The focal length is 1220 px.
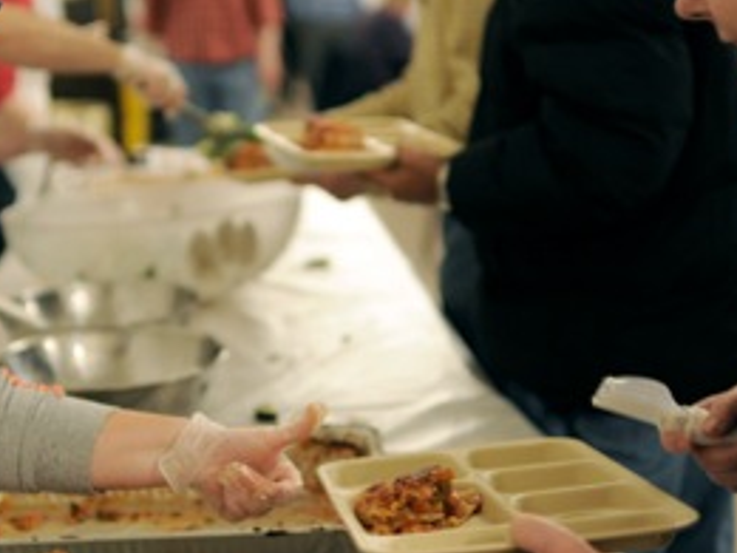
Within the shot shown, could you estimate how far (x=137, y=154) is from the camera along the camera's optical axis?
408cm

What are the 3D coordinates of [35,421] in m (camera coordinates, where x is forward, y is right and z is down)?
(1.44, -0.40, 0.18)

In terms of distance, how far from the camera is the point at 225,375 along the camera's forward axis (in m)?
2.35

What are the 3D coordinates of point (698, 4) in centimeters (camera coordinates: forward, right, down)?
(117, 30, -25)

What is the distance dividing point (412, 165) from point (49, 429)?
1.33m

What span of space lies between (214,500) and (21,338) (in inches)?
36.1

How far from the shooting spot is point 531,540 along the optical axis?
1.06 metres

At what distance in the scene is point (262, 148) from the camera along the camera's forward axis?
309 cm

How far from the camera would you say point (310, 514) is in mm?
1610

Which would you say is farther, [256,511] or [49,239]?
[49,239]

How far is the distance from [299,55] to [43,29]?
764 cm

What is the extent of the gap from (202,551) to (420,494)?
320 millimetres

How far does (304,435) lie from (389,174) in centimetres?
127

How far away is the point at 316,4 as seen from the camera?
388 inches

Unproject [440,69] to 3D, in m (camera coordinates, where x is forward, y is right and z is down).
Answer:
(3.15, 0.18, -0.53)

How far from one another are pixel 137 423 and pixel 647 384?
59 cm

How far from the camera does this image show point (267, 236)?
2853mm

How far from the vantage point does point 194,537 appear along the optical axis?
1.45 metres

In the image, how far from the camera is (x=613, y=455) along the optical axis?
2211 mm
